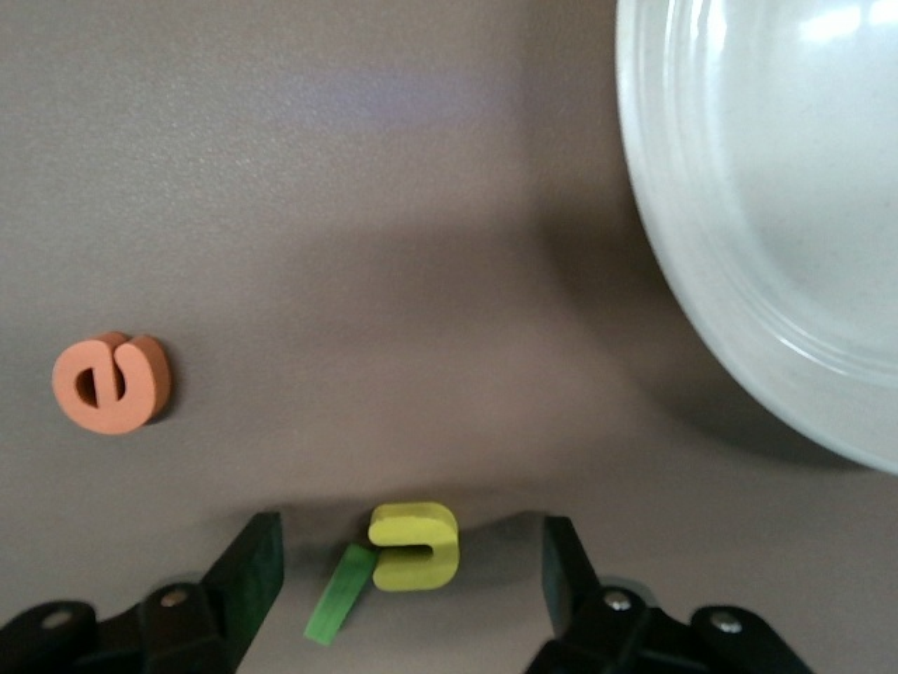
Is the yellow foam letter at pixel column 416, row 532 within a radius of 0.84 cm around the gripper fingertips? No.
